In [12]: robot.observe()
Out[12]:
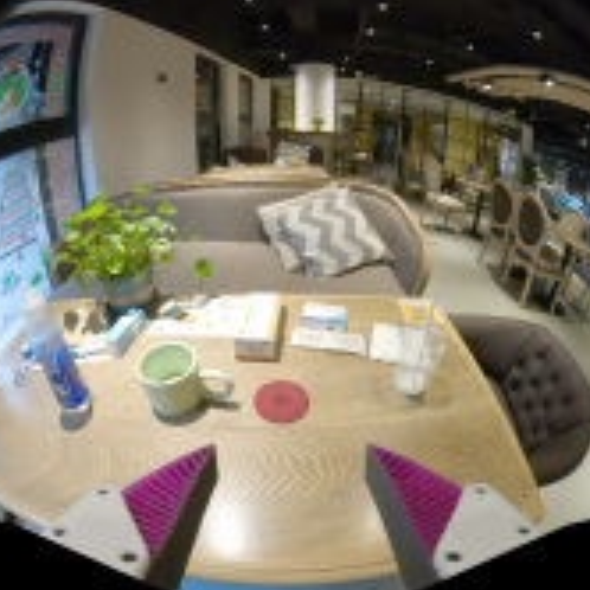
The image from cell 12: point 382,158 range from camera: 5.8 m
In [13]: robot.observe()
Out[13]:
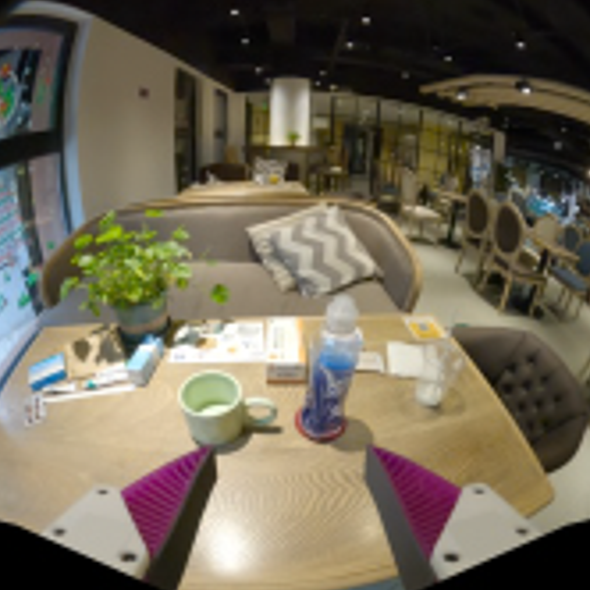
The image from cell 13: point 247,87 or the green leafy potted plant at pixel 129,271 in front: The green leafy potted plant at pixel 129,271
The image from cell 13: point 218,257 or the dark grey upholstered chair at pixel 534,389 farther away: Point 218,257
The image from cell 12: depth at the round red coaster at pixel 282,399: 0.5 m
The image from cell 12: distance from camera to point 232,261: 1.4 m
